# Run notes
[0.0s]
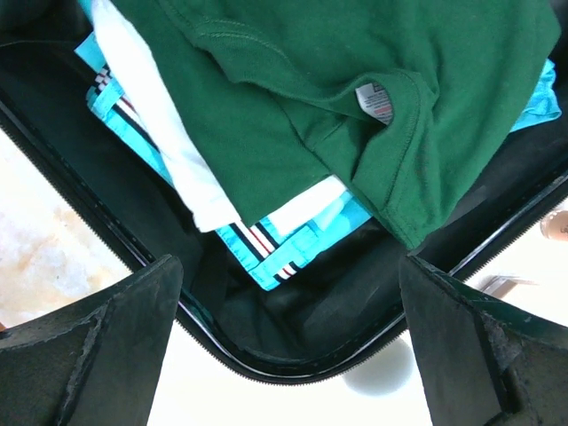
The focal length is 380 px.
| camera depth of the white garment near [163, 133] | 24.9 centimeters |
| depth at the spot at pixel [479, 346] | 8.7 centimeters |
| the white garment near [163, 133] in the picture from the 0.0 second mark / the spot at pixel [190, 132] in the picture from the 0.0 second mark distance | 2.7 centimeters |
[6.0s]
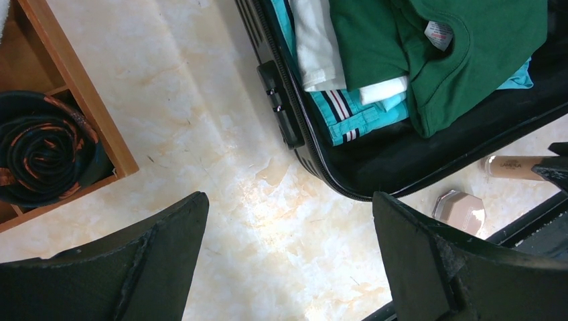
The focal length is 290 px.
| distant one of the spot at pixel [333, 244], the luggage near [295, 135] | the spot at pixel [333, 244] |
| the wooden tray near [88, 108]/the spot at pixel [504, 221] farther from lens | the spot at pixel [504, 221] |
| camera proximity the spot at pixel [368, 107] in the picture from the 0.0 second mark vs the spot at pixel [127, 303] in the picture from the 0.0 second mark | the spot at pixel [127, 303] in the picture from the 0.0 second mark |
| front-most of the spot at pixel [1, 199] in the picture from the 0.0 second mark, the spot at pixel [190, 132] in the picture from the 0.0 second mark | the spot at pixel [190, 132] in the picture from the 0.0 second mark |
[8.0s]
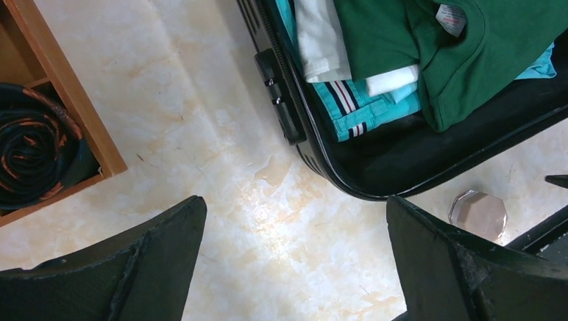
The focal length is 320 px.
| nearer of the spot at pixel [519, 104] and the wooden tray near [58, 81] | the wooden tray near [58, 81] |
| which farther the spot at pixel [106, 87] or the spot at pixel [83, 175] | the spot at pixel [106, 87] |
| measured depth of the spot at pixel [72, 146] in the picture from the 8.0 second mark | 24.5 centimeters |
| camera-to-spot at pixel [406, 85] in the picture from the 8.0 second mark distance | 28.4 centimeters |
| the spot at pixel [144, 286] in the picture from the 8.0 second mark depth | 9.0 centimeters |
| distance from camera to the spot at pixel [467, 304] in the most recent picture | 7.9 centimeters |
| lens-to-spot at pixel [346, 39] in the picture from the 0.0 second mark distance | 21.9 centimeters |
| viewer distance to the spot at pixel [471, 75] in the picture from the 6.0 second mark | 27.3 centimeters |
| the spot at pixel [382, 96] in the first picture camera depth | 22.6 centimeters |
